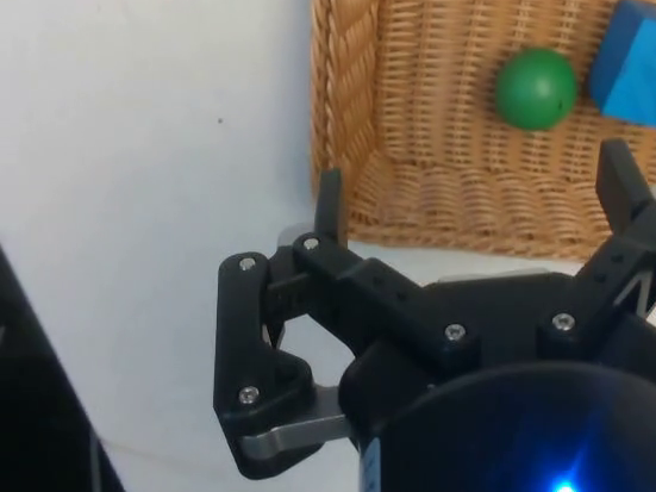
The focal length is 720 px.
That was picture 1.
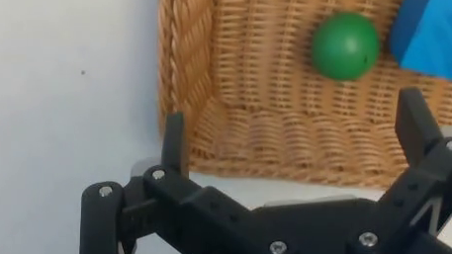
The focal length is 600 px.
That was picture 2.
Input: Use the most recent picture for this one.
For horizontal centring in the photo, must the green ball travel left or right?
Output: left
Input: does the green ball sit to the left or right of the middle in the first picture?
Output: right
